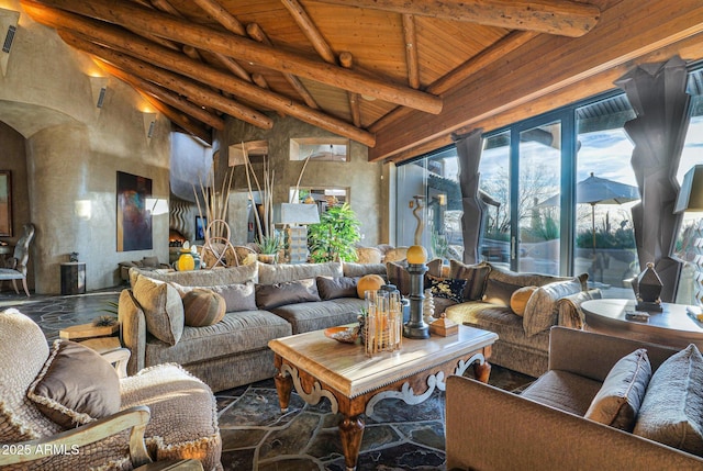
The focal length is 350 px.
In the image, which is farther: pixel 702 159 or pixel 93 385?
pixel 702 159

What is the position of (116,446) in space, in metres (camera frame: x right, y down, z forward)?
(-0.82, 0.74, 1.23)

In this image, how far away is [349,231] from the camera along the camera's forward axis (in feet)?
20.3

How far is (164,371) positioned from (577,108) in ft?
15.4

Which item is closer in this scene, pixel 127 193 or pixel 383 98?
pixel 383 98

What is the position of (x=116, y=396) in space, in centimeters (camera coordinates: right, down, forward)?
(-95, 65, 142)

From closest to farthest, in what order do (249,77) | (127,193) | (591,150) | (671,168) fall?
(671,168), (591,150), (249,77), (127,193)

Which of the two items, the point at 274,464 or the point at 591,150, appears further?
the point at 591,150

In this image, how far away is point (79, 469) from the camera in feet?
3.77

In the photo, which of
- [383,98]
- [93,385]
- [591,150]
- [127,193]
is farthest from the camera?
[127,193]

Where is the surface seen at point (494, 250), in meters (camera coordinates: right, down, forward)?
(2.11, 0.23, 5.16)

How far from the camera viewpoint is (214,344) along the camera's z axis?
105 inches

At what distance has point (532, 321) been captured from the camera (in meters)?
2.91

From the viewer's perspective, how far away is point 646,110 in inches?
116

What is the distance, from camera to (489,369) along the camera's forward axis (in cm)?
247

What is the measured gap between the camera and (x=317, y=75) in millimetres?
4949

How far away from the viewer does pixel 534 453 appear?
40.8 inches

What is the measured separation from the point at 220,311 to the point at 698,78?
447 centimetres

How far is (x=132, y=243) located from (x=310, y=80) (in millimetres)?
5863

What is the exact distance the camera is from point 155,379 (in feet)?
6.03

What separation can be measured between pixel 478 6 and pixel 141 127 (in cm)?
858

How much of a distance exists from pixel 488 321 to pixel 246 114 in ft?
23.5

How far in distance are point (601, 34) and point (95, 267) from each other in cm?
910
